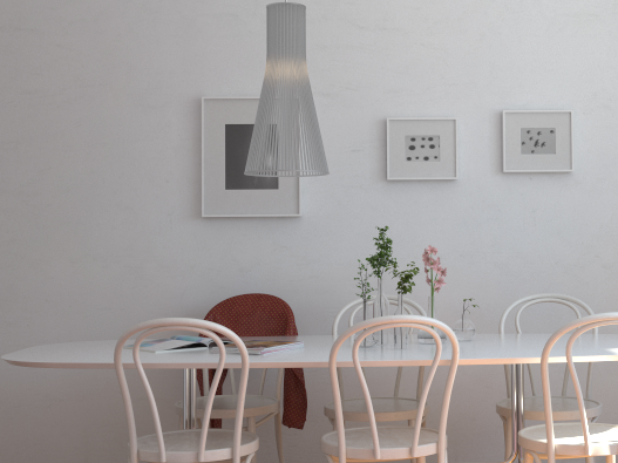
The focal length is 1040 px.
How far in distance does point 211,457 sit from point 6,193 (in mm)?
2022

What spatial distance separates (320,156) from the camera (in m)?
3.55

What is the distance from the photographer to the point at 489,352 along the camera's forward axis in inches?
131

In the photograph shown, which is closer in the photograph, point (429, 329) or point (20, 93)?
point (429, 329)

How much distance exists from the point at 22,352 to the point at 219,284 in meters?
1.14

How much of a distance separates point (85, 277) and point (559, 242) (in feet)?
6.84

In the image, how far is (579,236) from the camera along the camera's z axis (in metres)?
4.52

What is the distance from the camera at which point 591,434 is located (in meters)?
3.26

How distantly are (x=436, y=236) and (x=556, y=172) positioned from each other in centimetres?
60

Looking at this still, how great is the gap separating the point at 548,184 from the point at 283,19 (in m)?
1.58

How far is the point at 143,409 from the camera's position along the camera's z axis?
15.2 ft

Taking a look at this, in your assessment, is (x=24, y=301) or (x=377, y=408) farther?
(x=24, y=301)

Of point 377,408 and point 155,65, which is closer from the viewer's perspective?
point 377,408

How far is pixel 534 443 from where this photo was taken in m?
3.16

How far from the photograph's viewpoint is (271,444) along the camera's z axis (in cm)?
459

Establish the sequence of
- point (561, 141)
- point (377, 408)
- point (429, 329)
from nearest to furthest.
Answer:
point (429, 329)
point (377, 408)
point (561, 141)

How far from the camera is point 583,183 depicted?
4.52m

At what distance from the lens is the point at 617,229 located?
14.8 ft

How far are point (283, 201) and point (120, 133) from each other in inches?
30.6

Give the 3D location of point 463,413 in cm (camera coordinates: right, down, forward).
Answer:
(68, 80, 454)

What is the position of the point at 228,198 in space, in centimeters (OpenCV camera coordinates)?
(-35, -14, 457)

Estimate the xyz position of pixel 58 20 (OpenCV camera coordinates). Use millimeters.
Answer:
(-1093, -927, 4684)

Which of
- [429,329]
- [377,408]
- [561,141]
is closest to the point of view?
[429,329]
